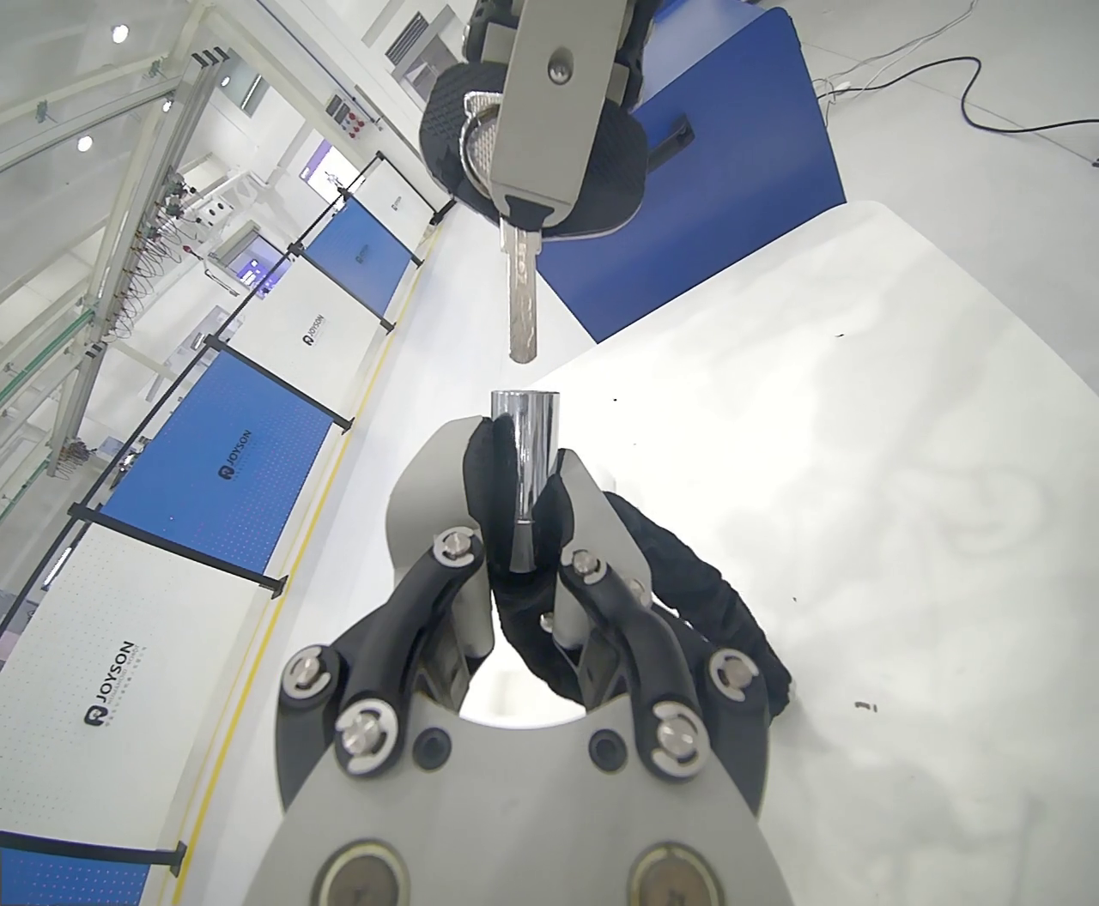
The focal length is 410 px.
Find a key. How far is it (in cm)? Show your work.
Location: (520, 244)
Edge pixels: (521, 229), (526, 363)
Apparent size = sqrt((526 - 521)^2 + (363 - 229)^2) = 134 px
Actual size: about 3.6 cm
Distance = focal length * actual size / apparent size = 410 * 3.6 / 134 = 11.0 cm
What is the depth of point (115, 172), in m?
3.79
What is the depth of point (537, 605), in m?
0.11
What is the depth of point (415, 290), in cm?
472.8
